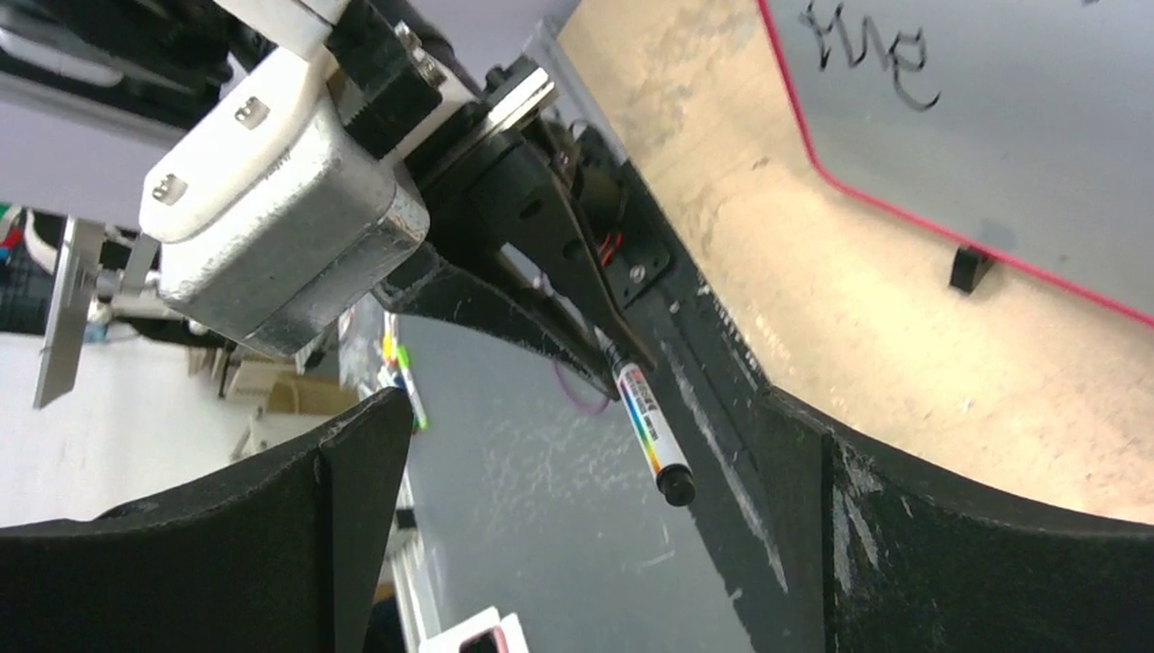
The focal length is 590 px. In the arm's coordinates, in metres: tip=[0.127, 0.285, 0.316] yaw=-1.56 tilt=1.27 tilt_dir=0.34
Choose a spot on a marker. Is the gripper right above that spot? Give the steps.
Marker: at (667, 461)
Spot straight below the gripper: (666, 451)
Gap right in the picture ≈ 0.000 m
Gap up in the picture ≈ -0.003 m
Picture right, in the arm's axes = (cos(yaw), sin(yaw)) = (cos(-1.56), sin(-1.56)) = (0.011, -1.000)
Picture up, in the arm's axes = (-sin(yaw), cos(yaw)) = (1.000, 0.011)
Move = gap right × picture right + gap up × picture up = 0.000 × (0.011, -1.000) + (-0.003) × (1.000, 0.011) = (-0.003, 0.000) m
New position = tip + move = (0.127, 0.285) + (-0.003, 0.000) = (0.124, 0.285) m
Length of the move = √((-0.003)² + 0.000²) = 0.003 m
Lined up (within 0.02 m)? 0.003 < 0.02, so yes
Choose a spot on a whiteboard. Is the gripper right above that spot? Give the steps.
Whiteboard: at (975, 101)
Spot straight below the gripper: (666, 451)
Gap right in the picture ≈ 0.076 m
Gap up in the picture ≈ 0.152 m
Picture right, in the arm's axes = (cos(yaw), sin(yaw)) = (cos(-1.56), sin(-1.56)) = (0.011, -1.000)
Picture up, in the arm's axes = (-sin(yaw), cos(yaw)) = (1.000, 0.011)
Move = gap right × picture right + gap up × picture up = 0.076 × (0.011, -1.000) + 0.152 × (1.000, 0.011) = (0.153, -0.074) m
New position = tip + move = (0.127, 0.285) + (0.153, -0.074) = (0.280, 0.211) m
Length of the move = √(0.153² + (-0.074)²) = 0.170 m
Lined up (within 0.02 m)? 0.170 ≥ 0.02, so no
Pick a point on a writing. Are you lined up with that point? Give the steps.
Writing: at (907, 44)
Spot straight below the gripper: (666, 451)
Gap right in the picture ≈ 0.061 m
Gap up in the picture ≈ 0.175 m
Picture right, in the arm's axes = (cos(yaw), sin(yaw)) = (cos(-1.56), sin(-1.56)) = (0.011, -1.000)
Picture up, in the arm's axes = (-sin(yaw), cos(yaw)) = (1.000, 0.011)
Move = gap right × picture right + gap up × picture up = 0.061 × (0.011, -1.000) + 0.175 × (1.000, 0.011) = (0.176, -0.059) m
New position = tip + move = (0.127, 0.285) + (0.176, -0.059) = (0.303, 0.226) m
Length of the move = √(0.176² + (-0.059)²) = 0.186 m
Lined up (within 0.02 m)? 0.186 ≥ 0.02, so no
